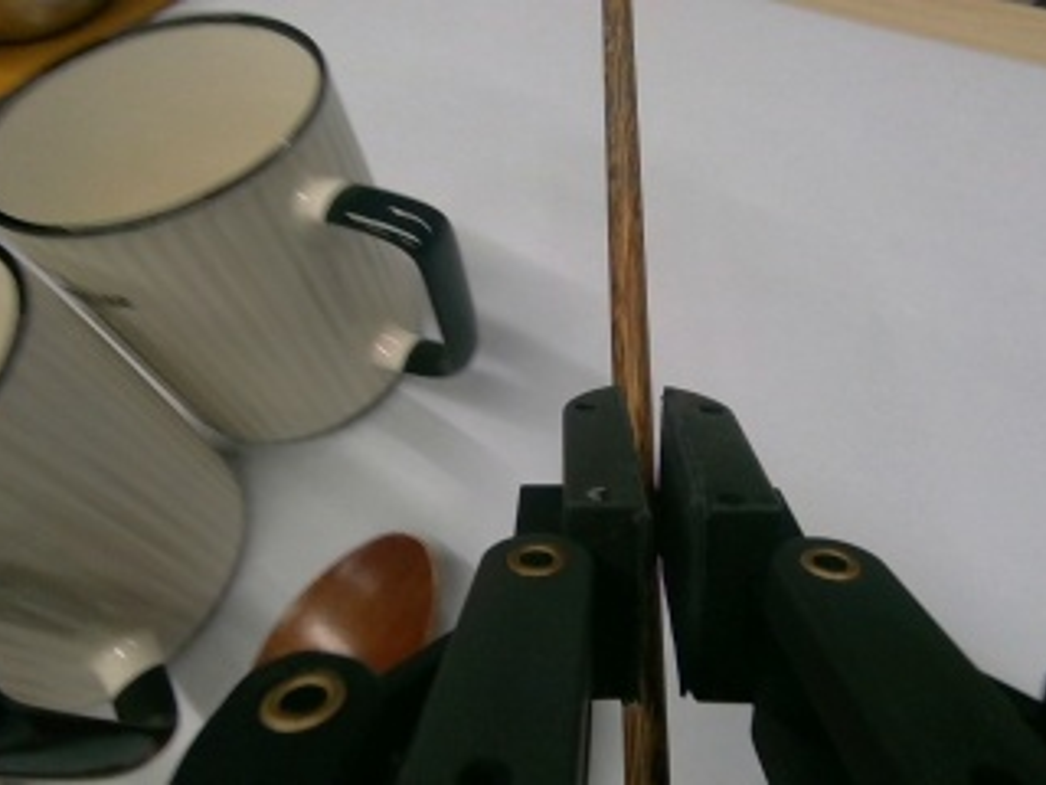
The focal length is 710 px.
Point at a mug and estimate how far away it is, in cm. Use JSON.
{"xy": [165, 168], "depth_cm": 21.8}
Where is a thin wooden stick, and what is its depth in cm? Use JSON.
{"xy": [645, 727], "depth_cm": 8.6}
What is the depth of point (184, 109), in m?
0.210
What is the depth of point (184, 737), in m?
0.183
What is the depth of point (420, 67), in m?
0.346
